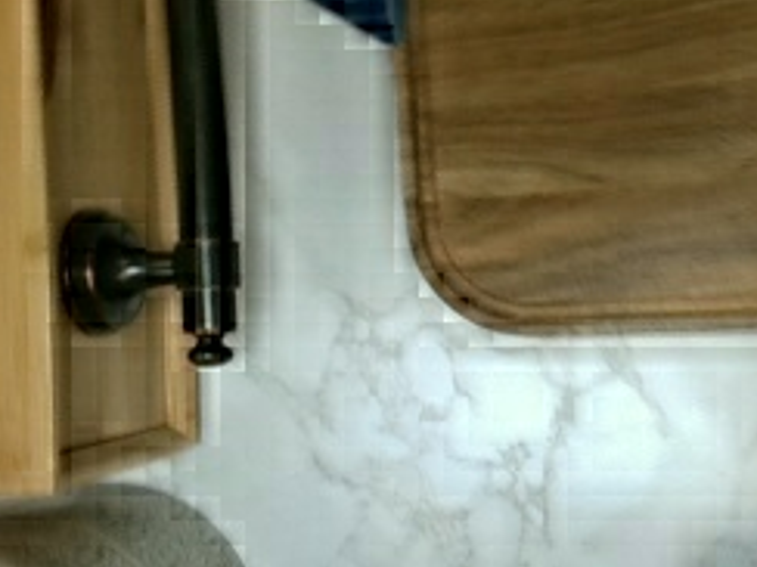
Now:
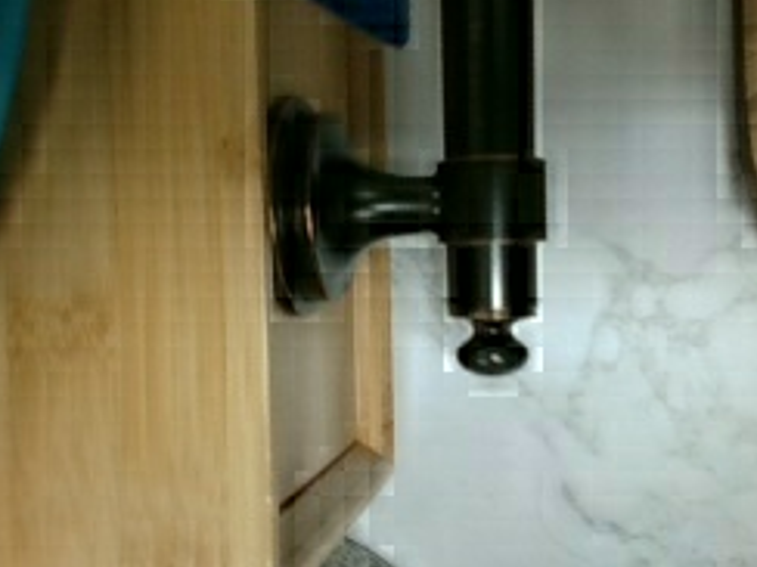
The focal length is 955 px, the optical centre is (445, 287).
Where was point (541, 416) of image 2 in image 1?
[298, 408]
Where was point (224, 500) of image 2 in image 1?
[27, 428]
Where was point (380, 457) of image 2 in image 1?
[182, 434]
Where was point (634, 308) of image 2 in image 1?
[356, 334]
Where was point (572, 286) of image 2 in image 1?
[317, 322]
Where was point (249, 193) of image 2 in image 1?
[42, 264]
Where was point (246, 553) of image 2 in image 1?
[38, 457]
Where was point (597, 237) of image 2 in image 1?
[332, 290]
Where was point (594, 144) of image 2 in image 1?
[326, 228]
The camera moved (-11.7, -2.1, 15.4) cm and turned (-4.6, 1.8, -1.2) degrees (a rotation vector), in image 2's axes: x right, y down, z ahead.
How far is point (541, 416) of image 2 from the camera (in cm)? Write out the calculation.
Same point in image 1: (298, 408)
Lens distortion: small
Corrected for the turn = (298, 408) rotated by (4.6, -1.8, 1.2) degrees = (267, 328)
Parallax in x = 267 - 541 = -274 px
Pixels from centre = 267 - 445 = -178 px
Depth = (focal length * move right - pixels from centre * move ahead) / parallax = (955 * (-11.7) - (-178) * 15.4) / (-274) = (-11173.5 - (-2741.2)) / (-274) = -8432.3 / (-274) = 30.8 cm
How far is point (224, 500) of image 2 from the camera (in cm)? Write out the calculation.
Same point in image 1: (27, 428)
Lens distortion: small
Corrected for the turn = (27, 428) rotated by (4.6, -1.8, 1.2) degrees = (-8, 343)
Parallax in x = -8 - 224 = -232 px
Pixels from centre = -8 - 445 = -453 px
Depth = (focal length * move right - pixels from centre * move ahead) / parallax = (955 * (-11.7) - (-453) * 15.4) / (-232) = (-11173.5 - (-6976.2)) / (-232) = -4197.3 / (-232) = 18.1 cm
